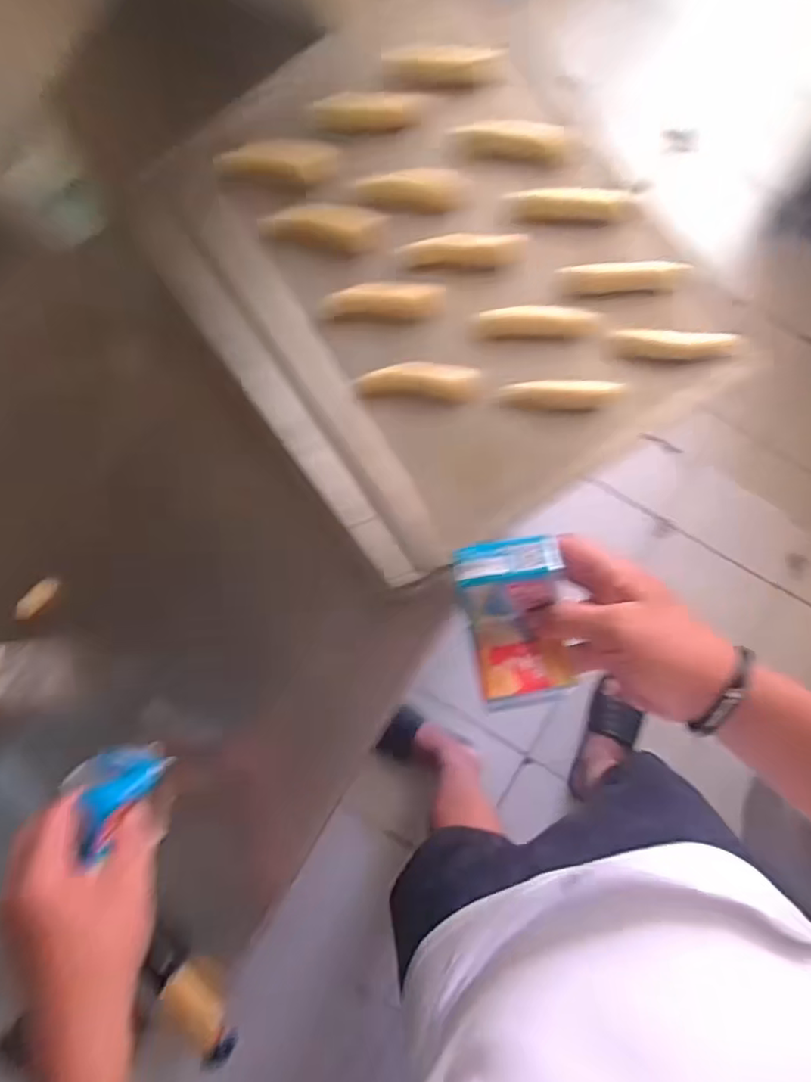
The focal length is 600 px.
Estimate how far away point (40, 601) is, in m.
0.55
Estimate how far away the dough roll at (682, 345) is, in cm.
49.4
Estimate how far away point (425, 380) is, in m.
0.51
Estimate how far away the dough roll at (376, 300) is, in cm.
53.9
